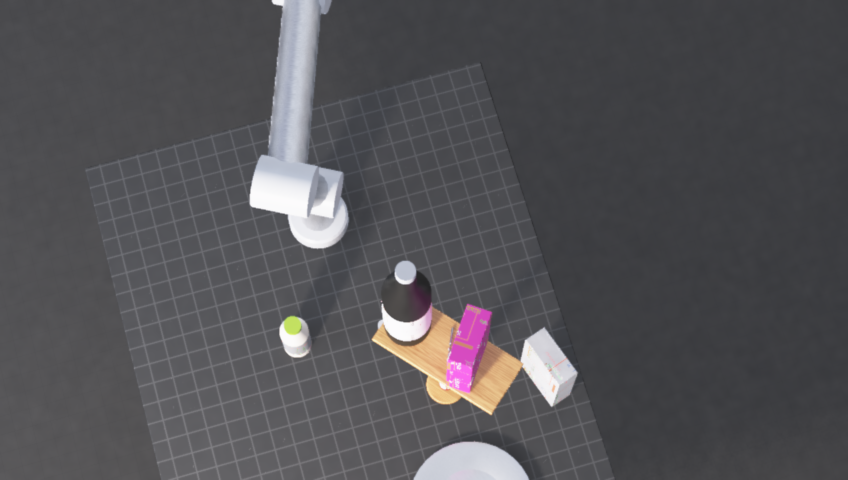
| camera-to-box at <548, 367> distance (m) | 2.85 |
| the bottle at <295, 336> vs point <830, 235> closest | bottle at <295, 336> |
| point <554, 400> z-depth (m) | 2.95 |
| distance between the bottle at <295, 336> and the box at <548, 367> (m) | 0.43 |
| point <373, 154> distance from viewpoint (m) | 3.14 |
